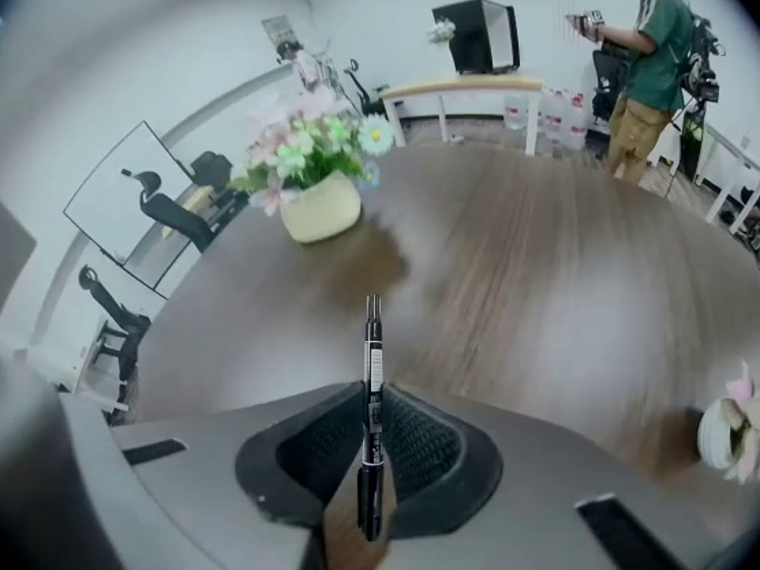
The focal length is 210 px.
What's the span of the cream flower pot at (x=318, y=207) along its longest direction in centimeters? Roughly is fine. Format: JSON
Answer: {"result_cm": 12}
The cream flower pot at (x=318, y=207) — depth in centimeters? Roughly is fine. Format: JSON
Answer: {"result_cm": 27}
